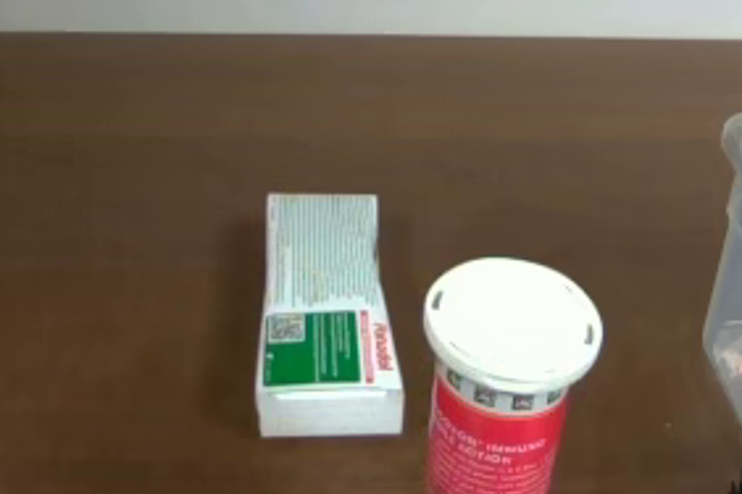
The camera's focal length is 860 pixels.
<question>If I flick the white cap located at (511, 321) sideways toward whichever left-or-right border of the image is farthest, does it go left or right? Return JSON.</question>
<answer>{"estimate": "left"}</answer>
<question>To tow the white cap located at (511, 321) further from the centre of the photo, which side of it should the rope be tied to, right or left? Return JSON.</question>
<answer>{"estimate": "right"}</answer>
